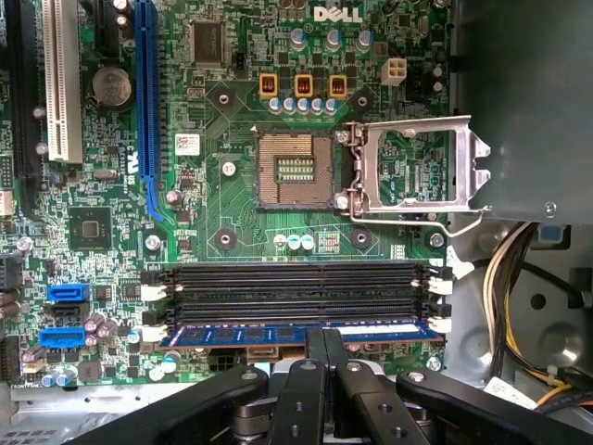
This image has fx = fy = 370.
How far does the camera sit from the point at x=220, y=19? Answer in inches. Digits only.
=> 7.6
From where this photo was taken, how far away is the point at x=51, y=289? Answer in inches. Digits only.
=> 7.5
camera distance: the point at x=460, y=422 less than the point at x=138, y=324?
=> yep
